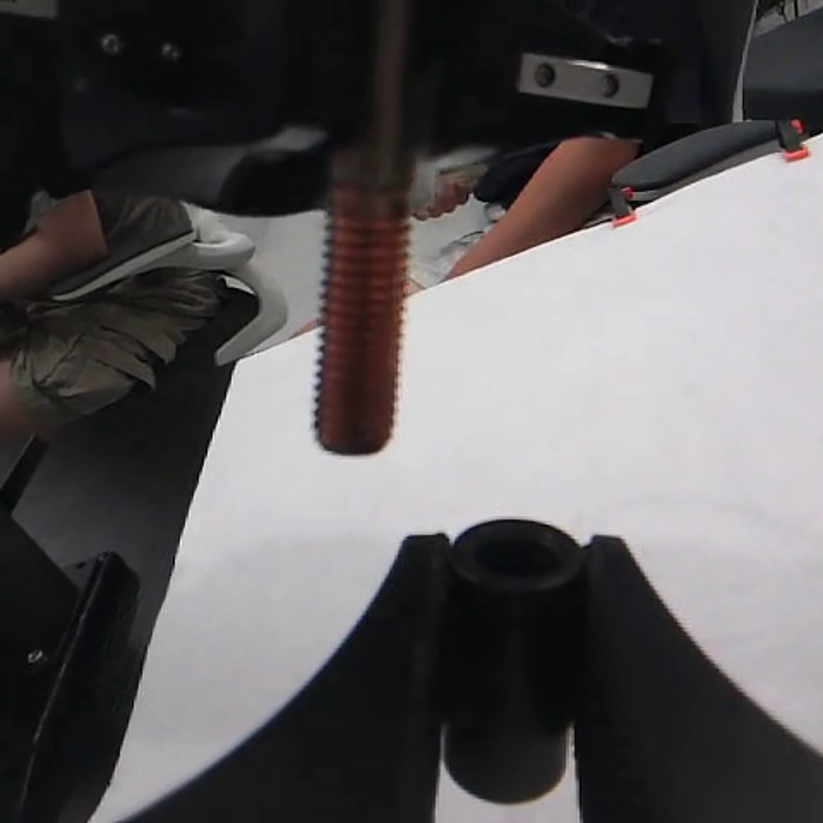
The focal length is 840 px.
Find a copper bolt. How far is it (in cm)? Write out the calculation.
Pixel: (371, 223)
Opposite edges: (351, 455), (371, 190)
Span in pixels = sqrt((371 - 351)^2 + (455 - 190)^2) = 266 px
Real span ≈ 2.9 cm
Distance from the camera = focal length * real span / span in pixels = 840 * 2.9 / 266 = 9.2 cm
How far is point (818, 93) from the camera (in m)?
1.14
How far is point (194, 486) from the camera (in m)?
0.53
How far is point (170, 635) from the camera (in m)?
0.43
